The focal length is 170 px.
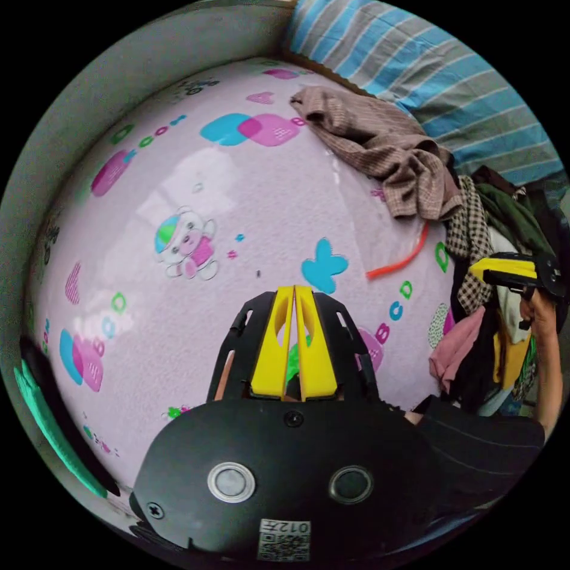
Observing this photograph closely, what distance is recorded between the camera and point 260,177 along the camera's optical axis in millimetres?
301

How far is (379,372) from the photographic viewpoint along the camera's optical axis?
0.311 meters

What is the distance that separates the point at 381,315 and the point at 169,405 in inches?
18.47

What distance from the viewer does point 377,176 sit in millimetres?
340

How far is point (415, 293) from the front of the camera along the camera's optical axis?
0.339 meters

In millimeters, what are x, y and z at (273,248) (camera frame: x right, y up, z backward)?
(-21, 64, -297)

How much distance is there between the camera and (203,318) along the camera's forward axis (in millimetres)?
267

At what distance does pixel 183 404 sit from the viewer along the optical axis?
237mm

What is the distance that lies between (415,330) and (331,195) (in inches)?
14.62

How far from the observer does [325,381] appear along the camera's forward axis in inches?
2.48

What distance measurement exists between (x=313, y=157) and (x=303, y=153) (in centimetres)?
2.7

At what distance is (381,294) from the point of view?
32.3 cm

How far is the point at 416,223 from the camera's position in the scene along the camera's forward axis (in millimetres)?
347

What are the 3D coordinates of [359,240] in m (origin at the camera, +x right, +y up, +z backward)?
(0.151, 0.092, -0.321)

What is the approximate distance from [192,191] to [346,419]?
388 mm

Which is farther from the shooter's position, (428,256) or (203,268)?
(428,256)

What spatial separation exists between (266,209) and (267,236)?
0.055 m

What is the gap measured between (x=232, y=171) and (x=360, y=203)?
28.2 centimetres

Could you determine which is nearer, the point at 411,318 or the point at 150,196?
the point at 150,196

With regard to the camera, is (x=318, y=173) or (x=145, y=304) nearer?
(x=145, y=304)

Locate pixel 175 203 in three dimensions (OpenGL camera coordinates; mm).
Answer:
(-218, 162, -275)
